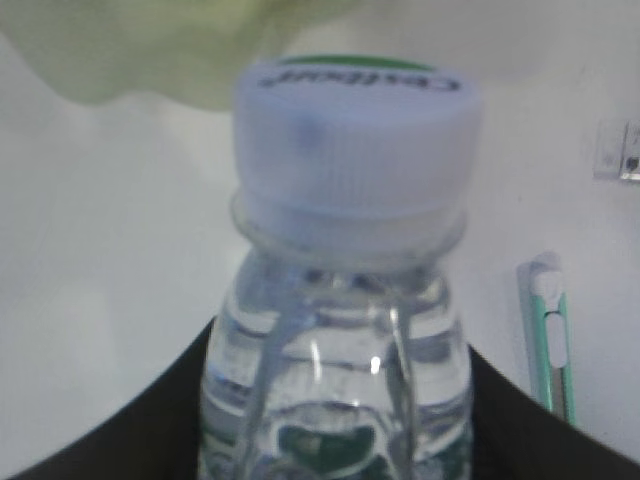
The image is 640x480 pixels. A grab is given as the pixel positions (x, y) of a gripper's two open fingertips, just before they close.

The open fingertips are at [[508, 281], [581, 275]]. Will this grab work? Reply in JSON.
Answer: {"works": false, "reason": "slips"}

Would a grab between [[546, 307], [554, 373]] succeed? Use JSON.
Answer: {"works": false, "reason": "too_narrow"}

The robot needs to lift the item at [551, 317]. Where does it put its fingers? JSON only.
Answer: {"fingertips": [[515, 343], [586, 337]]}

